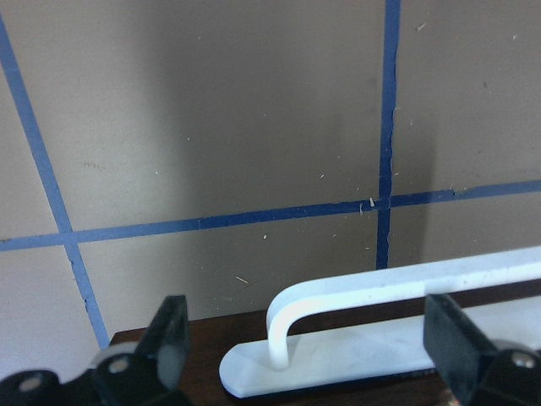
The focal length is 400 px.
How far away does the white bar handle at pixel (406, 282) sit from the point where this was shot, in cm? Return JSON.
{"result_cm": 15.5}
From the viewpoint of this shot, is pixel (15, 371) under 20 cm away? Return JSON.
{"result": false}
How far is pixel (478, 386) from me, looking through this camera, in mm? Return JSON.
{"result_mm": 81}
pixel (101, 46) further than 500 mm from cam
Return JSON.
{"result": false}
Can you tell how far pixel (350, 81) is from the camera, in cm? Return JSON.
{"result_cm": 26.3}
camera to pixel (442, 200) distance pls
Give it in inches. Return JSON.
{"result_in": 12.0}
